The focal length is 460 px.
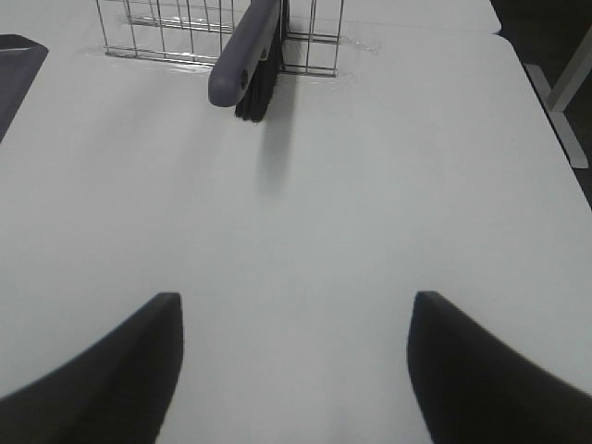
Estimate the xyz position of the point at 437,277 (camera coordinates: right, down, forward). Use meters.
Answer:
(0.125, 0.064, 0.412)

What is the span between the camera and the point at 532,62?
79.17 inches

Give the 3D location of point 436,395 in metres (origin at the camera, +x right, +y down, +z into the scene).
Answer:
(0.031, 0.042, 0.104)

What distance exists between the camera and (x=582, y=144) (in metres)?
1.689

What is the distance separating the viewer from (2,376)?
0.332 meters

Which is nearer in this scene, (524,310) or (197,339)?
(197,339)

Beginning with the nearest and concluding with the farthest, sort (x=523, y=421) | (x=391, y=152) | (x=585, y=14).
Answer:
(x=523, y=421) < (x=391, y=152) < (x=585, y=14)

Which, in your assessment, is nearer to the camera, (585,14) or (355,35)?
(355,35)

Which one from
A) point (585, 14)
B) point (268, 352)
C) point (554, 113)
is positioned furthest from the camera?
point (585, 14)

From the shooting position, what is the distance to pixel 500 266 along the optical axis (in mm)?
426

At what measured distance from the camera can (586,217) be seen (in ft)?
1.554

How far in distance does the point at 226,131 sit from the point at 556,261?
35.8 centimetres

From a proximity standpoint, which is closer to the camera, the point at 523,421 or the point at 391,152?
the point at 523,421

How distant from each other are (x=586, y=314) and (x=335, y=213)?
23.3 centimetres

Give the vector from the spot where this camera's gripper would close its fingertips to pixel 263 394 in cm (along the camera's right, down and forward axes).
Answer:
(-2.4, 10.5, 21.6)

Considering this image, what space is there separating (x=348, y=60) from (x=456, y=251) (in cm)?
31.9

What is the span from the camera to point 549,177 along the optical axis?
0.509 metres

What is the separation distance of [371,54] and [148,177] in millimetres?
358

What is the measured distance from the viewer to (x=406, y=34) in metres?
0.683

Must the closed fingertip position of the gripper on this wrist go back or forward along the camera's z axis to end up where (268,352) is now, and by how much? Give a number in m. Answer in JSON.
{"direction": "forward", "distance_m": 0.236}

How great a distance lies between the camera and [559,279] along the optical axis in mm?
422

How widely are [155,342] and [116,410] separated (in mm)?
20

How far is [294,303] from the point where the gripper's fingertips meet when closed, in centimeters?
27.0

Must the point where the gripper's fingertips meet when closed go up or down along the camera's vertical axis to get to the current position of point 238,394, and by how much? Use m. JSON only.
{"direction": "down", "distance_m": 0.105}

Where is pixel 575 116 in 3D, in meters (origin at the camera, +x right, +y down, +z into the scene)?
(1.073, -0.345, 1.794)

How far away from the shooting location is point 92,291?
380 mm

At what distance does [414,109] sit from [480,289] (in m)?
0.252
